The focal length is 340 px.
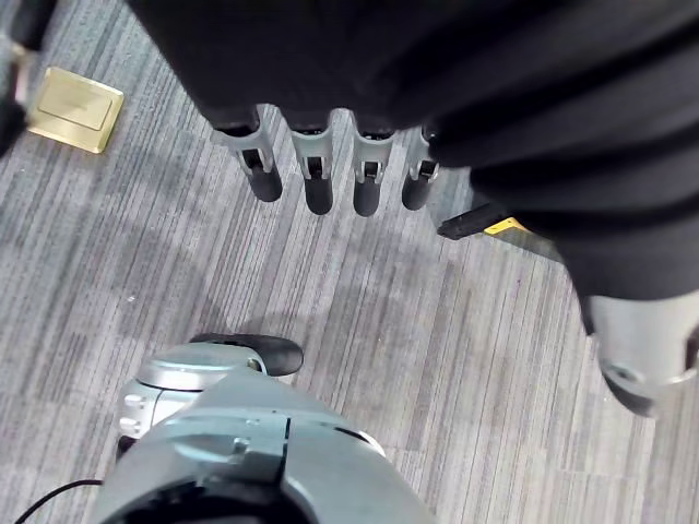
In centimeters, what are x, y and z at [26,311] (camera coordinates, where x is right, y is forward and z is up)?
(-51.5, 52.6, -4.7)

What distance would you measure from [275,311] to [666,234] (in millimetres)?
600

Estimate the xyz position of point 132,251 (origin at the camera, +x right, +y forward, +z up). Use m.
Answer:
(-0.374, 0.567, 0.050)

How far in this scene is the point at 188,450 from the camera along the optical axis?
119 millimetres

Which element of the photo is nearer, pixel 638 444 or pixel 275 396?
pixel 275 396

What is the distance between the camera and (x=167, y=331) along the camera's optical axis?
579 millimetres

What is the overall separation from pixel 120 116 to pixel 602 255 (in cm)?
72.1

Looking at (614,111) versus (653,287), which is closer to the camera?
(614,111)

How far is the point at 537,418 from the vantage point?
768 millimetres

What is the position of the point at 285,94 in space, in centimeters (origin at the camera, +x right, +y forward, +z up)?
(-1.6, 7.8, 4.3)

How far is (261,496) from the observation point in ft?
0.345

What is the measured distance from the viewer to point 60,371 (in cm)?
53.6

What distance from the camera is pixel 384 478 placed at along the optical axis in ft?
0.408

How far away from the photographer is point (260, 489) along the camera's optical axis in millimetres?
107

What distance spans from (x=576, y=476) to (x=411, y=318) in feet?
1.881

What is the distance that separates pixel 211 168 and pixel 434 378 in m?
0.585

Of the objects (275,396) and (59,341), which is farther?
(59,341)

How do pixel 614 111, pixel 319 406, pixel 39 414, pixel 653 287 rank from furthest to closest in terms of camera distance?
1. pixel 39 414
2. pixel 319 406
3. pixel 653 287
4. pixel 614 111

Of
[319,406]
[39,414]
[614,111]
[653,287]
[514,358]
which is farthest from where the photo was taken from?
[514,358]

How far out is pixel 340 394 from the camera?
64.0cm

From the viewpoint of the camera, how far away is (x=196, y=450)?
0.390 ft

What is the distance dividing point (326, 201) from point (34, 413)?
0.646 meters

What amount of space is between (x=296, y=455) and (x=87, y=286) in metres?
0.599
